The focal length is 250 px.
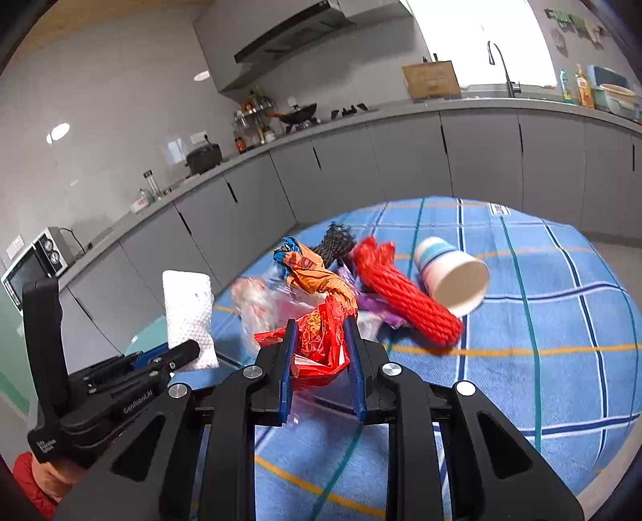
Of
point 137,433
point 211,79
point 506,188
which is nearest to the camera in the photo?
point 137,433

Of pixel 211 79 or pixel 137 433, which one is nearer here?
pixel 137 433

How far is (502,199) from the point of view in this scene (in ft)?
3.388

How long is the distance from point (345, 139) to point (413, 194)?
20.63 inches

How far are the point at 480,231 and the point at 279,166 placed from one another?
1.678 meters

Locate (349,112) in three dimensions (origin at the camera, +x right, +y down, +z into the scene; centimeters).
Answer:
(21.1, -101.9, 144.0)

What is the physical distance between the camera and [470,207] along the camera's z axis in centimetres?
38.6

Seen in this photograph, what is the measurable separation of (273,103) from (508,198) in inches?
83.21

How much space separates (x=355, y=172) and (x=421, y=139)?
0.484 metres

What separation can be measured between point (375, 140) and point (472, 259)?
1.275 metres

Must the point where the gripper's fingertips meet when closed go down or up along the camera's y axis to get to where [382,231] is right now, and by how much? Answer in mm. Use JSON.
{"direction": "up", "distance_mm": 93}

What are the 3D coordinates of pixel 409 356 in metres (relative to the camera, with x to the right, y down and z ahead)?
(0.090, 0.090, 0.219)

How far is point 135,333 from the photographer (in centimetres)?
106.7

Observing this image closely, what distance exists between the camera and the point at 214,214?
4.711 ft

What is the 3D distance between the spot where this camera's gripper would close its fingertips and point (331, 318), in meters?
0.014

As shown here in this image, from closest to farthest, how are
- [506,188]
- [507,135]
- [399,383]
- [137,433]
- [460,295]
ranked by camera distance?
[137,433] < [399,383] < [460,295] < [507,135] < [506,188]

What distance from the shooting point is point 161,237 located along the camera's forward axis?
117.9 centimetres

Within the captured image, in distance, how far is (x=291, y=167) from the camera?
1.711 m

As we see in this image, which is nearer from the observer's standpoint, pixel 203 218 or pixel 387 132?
pixel 387 132

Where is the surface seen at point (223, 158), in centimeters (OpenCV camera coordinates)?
(-85.0, -94.8, 198.2)

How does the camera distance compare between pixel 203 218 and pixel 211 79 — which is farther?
pixel 211 79

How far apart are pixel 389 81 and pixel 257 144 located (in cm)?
134.1

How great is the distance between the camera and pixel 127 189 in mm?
1368

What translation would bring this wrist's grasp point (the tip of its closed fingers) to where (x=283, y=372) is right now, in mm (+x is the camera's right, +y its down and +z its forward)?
(-14, 3, -46)

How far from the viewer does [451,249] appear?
23.9cm

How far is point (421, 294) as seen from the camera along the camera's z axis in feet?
0.739

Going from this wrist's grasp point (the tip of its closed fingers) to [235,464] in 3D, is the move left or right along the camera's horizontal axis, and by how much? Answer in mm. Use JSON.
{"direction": "left", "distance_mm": 20}
